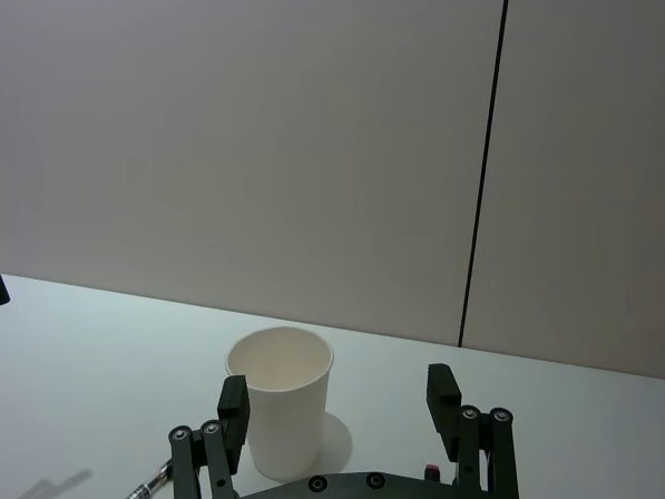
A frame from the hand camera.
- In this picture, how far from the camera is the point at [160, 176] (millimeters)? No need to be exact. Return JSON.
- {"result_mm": 588}
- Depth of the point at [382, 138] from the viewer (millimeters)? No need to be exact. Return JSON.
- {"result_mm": 489}
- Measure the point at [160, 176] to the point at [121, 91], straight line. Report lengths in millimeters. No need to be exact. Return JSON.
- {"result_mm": 113}
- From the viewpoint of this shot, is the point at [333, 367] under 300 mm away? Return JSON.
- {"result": false}
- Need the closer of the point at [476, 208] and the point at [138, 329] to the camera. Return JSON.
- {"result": "point at [476, 208]"}
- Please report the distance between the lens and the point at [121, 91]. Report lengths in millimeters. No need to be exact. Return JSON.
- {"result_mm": 548}
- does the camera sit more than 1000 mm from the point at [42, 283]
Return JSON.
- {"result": false}
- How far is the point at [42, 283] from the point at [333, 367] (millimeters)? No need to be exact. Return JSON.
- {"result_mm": 504}
